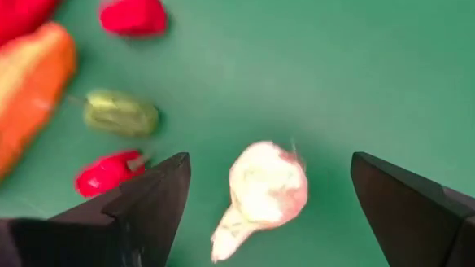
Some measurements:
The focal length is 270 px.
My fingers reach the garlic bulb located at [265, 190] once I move 0.1in left, 0.6in down and 0.2in forward.
